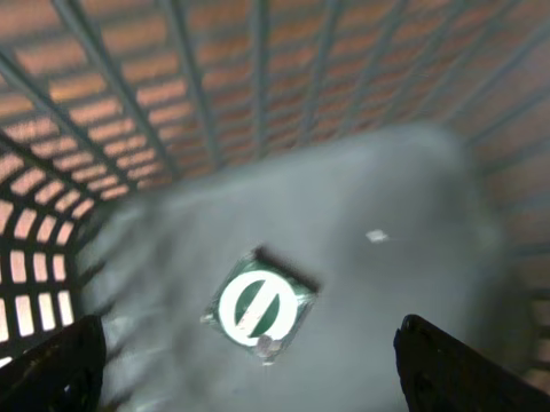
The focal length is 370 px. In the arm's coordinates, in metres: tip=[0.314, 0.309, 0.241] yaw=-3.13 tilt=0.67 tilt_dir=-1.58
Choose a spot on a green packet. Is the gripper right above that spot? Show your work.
Green packet: at (261, 302)
Spot straight below the gripper: (241, 305)
Offset right in the picture ≈ 0.015 m
Offset up in the picture ≈ 0.002 m
Picture right, in the arm's axes = (cos(yaw), sin(yaw)) = (cos(-3.13), sin(-3.13)) = (-1.000, -0.012)
Picture up, in the arm's axes = (-sin(yaw), cos(yaw)) = (0.012, -1.000)
Move = offset right × picture right + offset up × picture up = 0.015 × (-1.000, -0.012) + 0.002 × (0.012, -1.000) = (-0.015, -0.002) m
Target = tip + move = (0.314, 0.309) + (-0.015, -0.002) = (0.299, 0.307) m
Distance to move = √((-0.015)² + (-0.002)²) = 0.015 m
Lined up (within 0.02 m)? 0.015 < 0.02, so yes
